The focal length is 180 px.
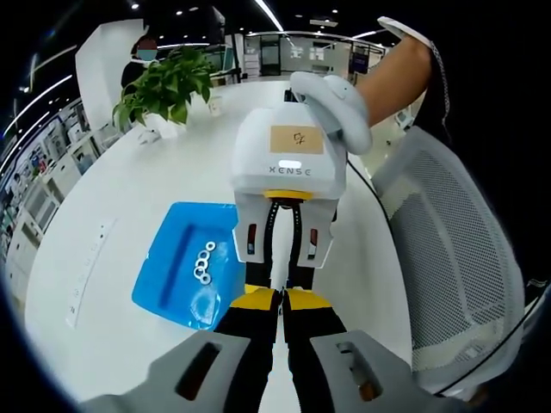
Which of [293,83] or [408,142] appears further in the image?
[408,142]

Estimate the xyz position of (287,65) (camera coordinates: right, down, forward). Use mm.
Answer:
(258, -4515, 4493)

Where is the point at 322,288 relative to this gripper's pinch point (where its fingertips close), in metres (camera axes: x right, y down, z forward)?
(0.053, 0.046, 0.100)

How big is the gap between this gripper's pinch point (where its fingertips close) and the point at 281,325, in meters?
0.11

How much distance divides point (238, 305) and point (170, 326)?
0.18 metres

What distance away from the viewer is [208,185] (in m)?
0.36

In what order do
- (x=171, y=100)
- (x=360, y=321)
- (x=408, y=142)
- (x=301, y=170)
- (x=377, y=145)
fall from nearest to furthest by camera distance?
1. (x=301, y=170)
2. (x=360, y=321)
3. (x=408, y=142)
4. (x=171, y=100)
5. (x=377, y=145)

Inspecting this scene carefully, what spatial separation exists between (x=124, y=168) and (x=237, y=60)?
1501mm

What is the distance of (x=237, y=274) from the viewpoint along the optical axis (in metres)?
0.23

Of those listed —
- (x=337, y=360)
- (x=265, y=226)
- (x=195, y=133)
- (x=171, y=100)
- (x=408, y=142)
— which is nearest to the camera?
(x=337, y=360)

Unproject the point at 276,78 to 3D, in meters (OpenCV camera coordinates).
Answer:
(-0.068, -4.013, 4.628)

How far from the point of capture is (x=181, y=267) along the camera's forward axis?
234mm

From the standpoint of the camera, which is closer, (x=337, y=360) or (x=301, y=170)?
(x=337, y=360)

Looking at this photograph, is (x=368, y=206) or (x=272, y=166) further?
(x=368, y=206)

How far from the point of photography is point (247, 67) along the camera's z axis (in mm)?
4680

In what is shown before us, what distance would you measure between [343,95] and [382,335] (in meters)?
0.26

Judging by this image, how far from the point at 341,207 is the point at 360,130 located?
24.0cm

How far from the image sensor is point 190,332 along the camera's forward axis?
0.17 m

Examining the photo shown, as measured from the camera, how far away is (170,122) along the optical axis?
510 mm

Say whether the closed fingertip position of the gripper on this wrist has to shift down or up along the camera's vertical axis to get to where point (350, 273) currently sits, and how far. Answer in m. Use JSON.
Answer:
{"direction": "down", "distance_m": 0.032}

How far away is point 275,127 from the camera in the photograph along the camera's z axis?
8.6cm

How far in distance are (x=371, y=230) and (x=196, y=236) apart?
288 mm

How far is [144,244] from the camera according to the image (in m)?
0.26

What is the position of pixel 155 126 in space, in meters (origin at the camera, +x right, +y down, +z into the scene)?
(-0.473, -0.311, 0.529)

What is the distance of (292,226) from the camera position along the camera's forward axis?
28.7cm

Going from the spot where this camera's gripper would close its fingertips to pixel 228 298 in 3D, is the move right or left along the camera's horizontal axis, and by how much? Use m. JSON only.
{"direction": "left", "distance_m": 0.067}

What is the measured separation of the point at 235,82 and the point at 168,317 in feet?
6.38
